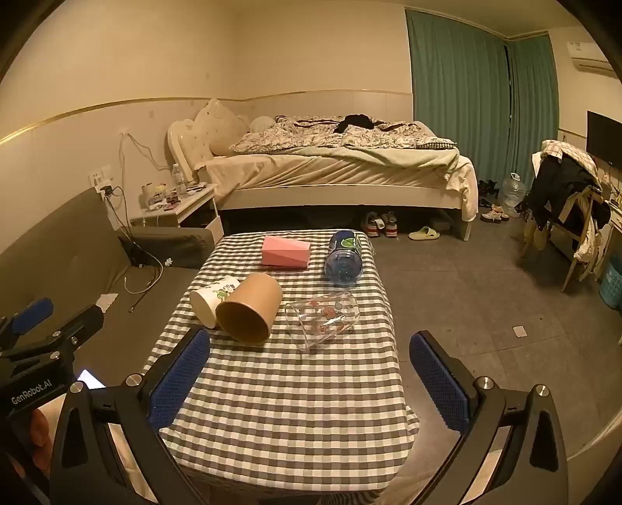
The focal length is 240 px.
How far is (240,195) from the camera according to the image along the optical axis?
1.546 m

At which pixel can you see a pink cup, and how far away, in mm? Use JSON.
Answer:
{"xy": [286, 253], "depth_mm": 490}

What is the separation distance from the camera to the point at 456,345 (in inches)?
33.32

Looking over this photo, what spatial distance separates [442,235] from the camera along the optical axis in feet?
5.262

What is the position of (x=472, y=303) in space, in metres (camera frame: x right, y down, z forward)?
(0.843, 0.220, 1.026)

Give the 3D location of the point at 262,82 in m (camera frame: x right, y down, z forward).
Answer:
(-0.591, -2.181, 2.294)

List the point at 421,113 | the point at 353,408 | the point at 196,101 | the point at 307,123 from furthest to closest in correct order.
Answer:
the point at 421,113 > the point at 307,123 > the point at 196,101 > the point at 353,408

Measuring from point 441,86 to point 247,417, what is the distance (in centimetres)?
344.8

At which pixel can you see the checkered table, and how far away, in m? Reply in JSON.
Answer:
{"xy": [280, 408], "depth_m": 0.262}

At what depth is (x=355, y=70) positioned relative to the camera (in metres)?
2.115

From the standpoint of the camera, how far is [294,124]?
1921 millimetres

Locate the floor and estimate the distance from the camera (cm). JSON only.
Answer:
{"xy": [486, 291], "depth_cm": 108.0}

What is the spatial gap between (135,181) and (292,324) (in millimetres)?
1385

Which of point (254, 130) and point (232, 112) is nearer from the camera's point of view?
point (254, 130)

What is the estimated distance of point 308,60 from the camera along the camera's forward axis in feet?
6.875

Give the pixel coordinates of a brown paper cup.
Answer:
(251, 309)

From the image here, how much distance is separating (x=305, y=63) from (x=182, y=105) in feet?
5.353

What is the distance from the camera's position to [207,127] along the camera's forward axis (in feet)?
5.453

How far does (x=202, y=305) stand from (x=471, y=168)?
1.694 meters

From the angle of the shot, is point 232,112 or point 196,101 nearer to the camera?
point 196,101

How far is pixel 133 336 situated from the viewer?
1.972 feet

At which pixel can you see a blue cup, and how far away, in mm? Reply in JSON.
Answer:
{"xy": [345, 256], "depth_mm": 439}
